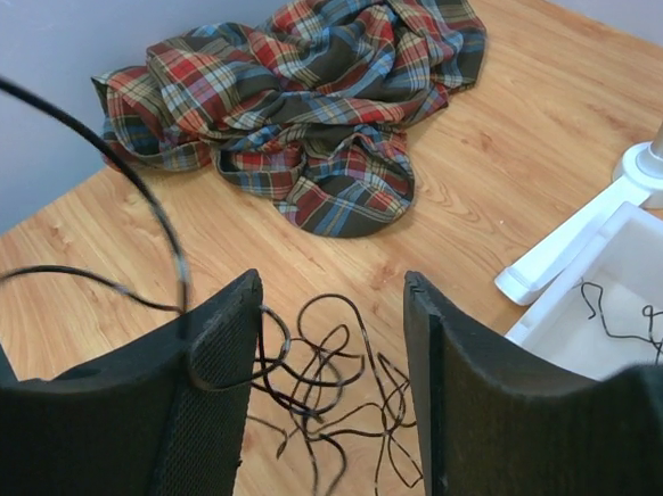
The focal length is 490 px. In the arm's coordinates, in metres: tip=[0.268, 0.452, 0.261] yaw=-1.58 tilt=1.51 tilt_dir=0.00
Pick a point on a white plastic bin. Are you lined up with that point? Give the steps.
White plastic bin: at (657, 273)
Going straight down, the gripper lands at: (385, 455)
Gap right in the picture ≈ 0.201 m
Gap up in the picture ≈ 0.106 m
Picture right, in the arm's axes = (cos(yaw), sin(yaw)) = (cos(-1.58), sin(-1.58)) = (-0.009, -1.000)
Picture up, in the arm's axes = (-sin(yaw), cos(yaw)) = (1.000, -0.009)
Move = gap right × picture right + gap up × picture up = 0.201 × (-0.009, -1.000) + 0.106 × (1.000, -0.009) = (0.104, -0.202) m
Goal = tip + move = (0.268, 0.452) + (0.104, -0.202) = (0.372, 0.250) m
Length of the move = √(0.104² + (-0.202)²) = 0.227 m
Lined up (within 0.02 m)? 0.227 ≥ 0.02, so no
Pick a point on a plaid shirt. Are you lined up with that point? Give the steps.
Plaid shirt: at (285, 100)
Going straight down, the gripper lands at: (385, 455)
Gap right in the picture ≈ -0.078 m
Gap up in the picture ≈ 0.286 m
Picture right, in the arm's axes = (cos(yaw), sin(yaw)) = (cos(-1.58), sin(-1.58)) = (-0.009, -1.000)
Picture up, in the arm's axes = (-sin(yaw), cos(yaw)) = (1.000, -0.009)
Move = gap right × picture right + gap up × picture up = -0.078 × (-0.009, -1.000) + 0.286 × (1.000, -0.009) = (0.287, 0.075) m
Goal = tip + move = (0.268, 0.452) + (0.287, 0.075) = (0.555, 0.527) m
Length of the move = √(0.287² + 0.075²) = 0.297 m
Lined up (within 0.02 m)? 0.297 ≥ 0.02, so no
